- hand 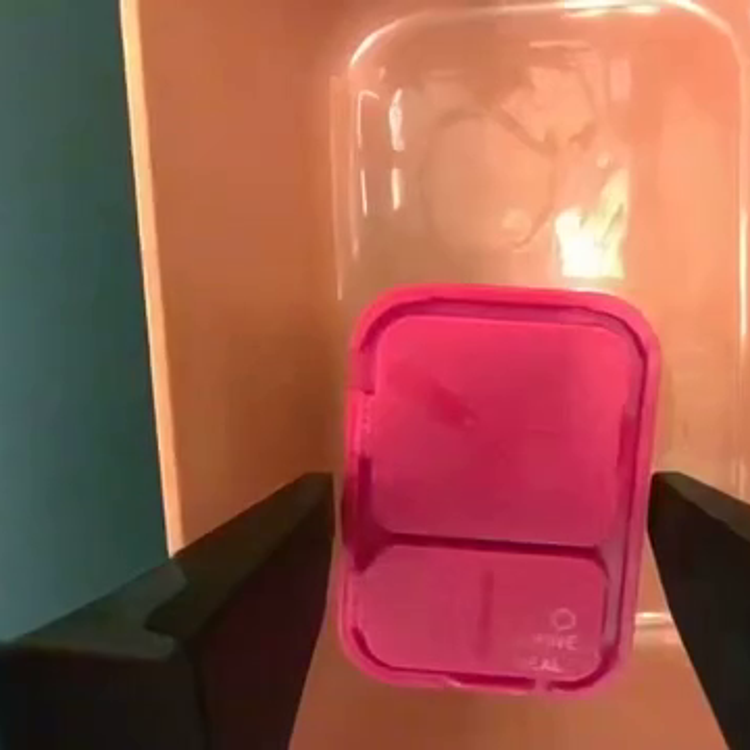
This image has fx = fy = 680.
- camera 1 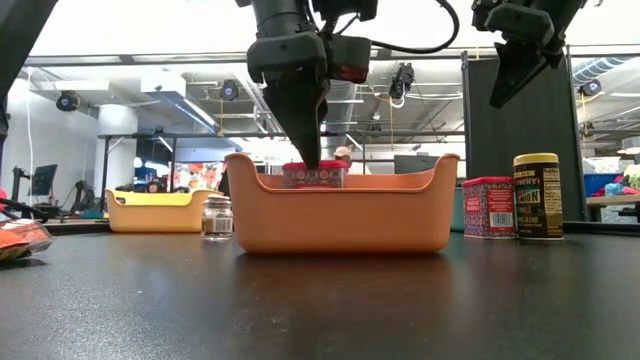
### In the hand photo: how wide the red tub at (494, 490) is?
About 4.6cm.

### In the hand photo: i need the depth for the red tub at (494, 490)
About 10.2cm.

